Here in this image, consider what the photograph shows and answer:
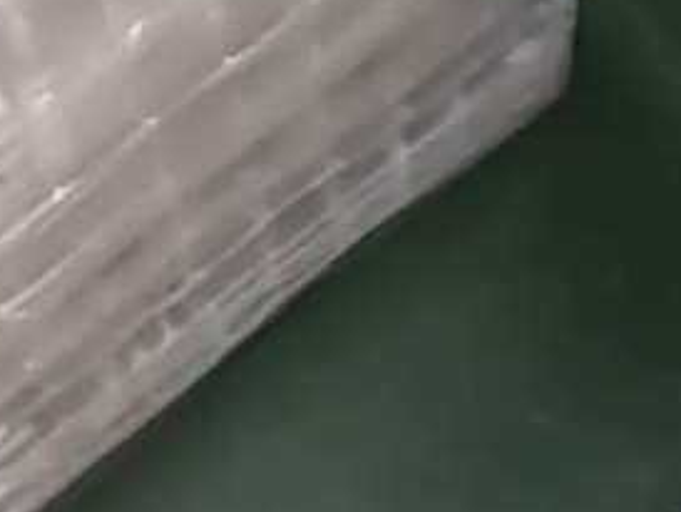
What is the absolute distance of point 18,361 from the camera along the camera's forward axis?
0.37m

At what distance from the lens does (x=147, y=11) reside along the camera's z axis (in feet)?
1.09

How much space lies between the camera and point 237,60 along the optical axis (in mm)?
358

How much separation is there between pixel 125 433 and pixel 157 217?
7.3 centimetres

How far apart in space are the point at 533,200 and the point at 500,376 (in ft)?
0.21

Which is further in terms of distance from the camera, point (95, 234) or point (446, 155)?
point (446, 155)

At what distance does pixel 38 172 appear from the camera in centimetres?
33.9

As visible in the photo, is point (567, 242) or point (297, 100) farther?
point (567, 242)

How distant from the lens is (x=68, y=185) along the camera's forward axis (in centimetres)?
34.5

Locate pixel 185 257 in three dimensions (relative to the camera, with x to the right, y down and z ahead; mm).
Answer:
(-40, 0, 397)

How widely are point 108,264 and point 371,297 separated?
0.10 metres

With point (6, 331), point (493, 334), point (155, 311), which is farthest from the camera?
point (493, 334)

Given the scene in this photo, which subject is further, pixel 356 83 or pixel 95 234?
pixel 356 83

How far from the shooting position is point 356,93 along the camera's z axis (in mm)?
407

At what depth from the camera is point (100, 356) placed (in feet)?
1.30

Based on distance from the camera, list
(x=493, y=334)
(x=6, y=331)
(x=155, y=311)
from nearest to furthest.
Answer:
1. (x=6, y=331)
2. (x=155, y=311)
3. (x=493, y=334)

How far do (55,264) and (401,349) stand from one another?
0.407 ft

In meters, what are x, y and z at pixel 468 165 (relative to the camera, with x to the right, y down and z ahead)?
(0.039, -0.028, 0.467)

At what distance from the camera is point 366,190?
43.4cm

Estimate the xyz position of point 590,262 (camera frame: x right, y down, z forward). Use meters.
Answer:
(0.076, 0.002, 0.456)

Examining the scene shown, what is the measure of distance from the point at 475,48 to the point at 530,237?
66mm

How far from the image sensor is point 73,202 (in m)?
0.35

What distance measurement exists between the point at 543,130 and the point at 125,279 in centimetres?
15.8
